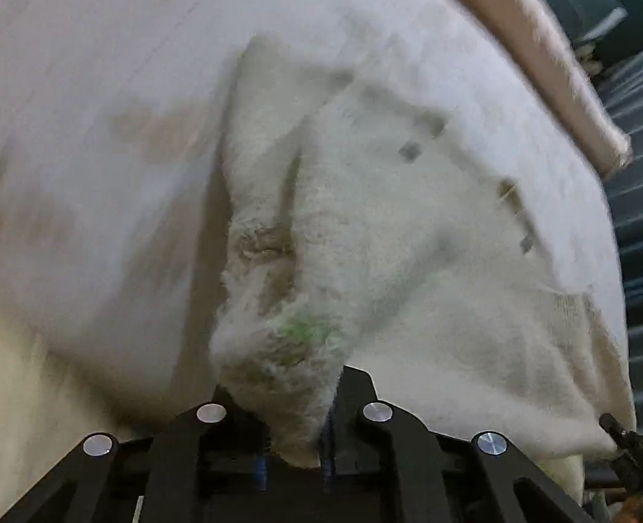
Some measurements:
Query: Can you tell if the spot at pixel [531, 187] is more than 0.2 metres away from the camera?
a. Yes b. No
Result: a
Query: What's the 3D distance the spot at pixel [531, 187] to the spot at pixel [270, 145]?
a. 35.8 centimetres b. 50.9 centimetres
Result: b
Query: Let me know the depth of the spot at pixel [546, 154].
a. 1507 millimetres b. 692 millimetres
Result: b
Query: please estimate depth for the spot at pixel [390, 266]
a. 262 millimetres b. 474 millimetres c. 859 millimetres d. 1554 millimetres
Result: a
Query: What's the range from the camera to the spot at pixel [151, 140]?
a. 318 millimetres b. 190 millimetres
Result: b
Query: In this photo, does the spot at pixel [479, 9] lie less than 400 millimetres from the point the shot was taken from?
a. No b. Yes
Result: a
